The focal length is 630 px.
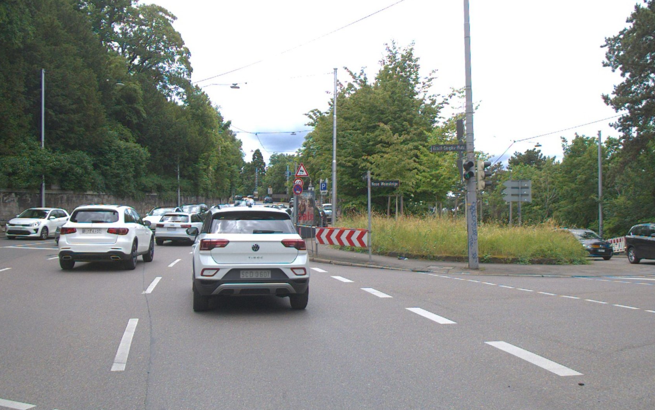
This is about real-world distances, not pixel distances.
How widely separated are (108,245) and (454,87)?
585 inches

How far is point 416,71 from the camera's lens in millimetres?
40279

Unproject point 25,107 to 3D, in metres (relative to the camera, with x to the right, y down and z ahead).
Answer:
(-16.90, -5.19, 35.16)

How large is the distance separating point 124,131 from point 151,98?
6.29 metres

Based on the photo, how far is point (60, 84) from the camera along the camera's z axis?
3801cm

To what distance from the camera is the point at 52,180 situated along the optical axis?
123 ft

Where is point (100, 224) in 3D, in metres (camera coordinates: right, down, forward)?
(-5.50, 0.45, 15.27)

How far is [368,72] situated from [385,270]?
22389mm

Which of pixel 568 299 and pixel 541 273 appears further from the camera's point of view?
pixel 541 273

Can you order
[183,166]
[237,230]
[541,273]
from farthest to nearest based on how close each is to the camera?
1. [183,166]
2. [541,273]
3. [237,230]

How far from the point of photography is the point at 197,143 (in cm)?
6566

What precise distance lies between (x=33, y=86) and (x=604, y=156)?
48.9 metres

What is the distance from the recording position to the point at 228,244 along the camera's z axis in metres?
8.74

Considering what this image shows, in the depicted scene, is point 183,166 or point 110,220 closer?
point 110,220

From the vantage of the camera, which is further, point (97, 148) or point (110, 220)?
point (97, 148)

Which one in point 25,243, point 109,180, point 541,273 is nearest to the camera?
point 541,273

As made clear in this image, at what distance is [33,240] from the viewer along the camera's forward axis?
94.9 feet

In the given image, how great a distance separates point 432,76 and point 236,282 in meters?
34.5

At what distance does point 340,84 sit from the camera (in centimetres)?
4319

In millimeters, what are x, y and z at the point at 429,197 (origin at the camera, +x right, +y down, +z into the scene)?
(6483, -434, 40274)

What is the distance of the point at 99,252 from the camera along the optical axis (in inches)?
597

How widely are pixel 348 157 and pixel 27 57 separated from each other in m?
19.0

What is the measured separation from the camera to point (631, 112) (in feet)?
124
